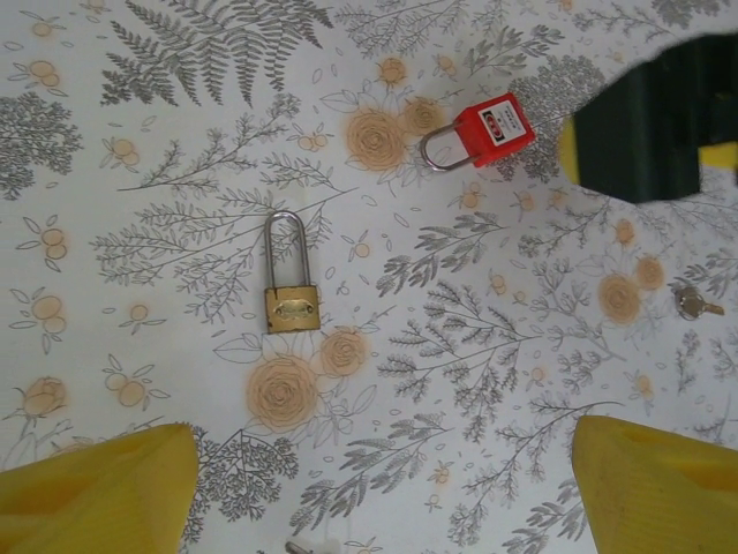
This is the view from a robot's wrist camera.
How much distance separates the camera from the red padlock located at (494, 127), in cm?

31.1

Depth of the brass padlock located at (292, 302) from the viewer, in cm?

25.5

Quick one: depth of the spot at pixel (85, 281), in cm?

23.5

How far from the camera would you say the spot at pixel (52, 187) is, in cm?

23.8

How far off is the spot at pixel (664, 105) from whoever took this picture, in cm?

18.9

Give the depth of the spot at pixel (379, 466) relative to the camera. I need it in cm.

26.5

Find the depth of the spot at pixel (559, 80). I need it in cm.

36.6

